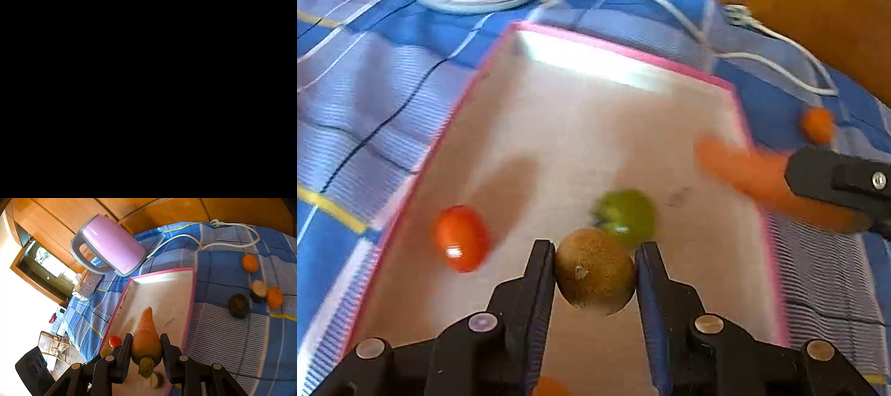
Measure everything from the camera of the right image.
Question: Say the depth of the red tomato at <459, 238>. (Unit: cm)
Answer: 14.9 centimeters

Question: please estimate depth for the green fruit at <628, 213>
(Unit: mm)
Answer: 177 millimeters

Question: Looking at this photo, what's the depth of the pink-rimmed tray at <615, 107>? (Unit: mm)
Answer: 273 millimeters

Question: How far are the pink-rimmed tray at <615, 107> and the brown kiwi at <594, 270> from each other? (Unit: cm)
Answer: 18.3 centimeters

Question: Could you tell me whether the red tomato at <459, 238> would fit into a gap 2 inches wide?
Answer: yes

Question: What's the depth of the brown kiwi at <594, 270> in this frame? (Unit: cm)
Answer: 10.3 centimeters

